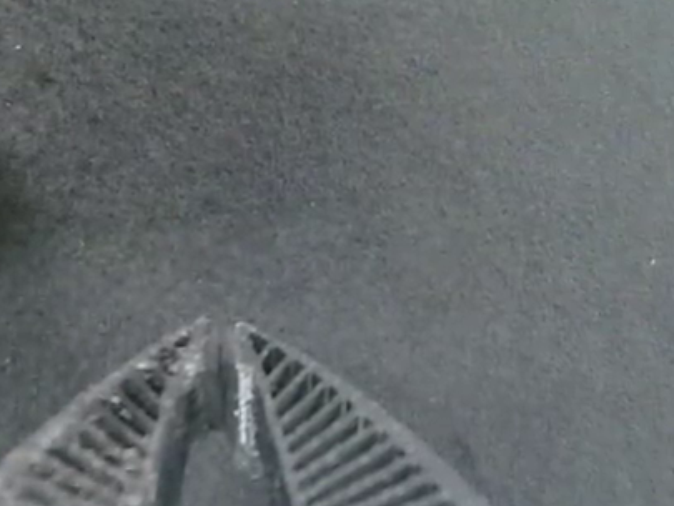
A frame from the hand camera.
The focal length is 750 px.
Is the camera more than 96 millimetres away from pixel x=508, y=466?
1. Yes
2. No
1.
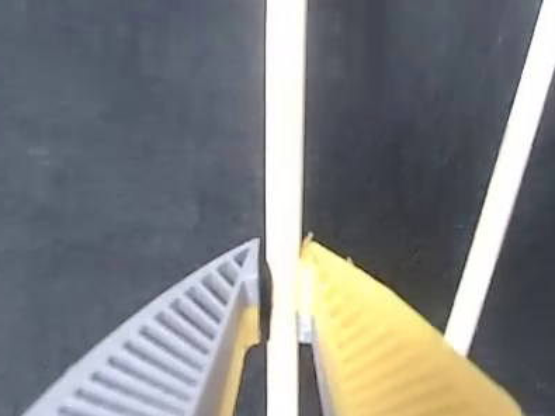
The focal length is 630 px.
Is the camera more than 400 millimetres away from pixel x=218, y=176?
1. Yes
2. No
2.
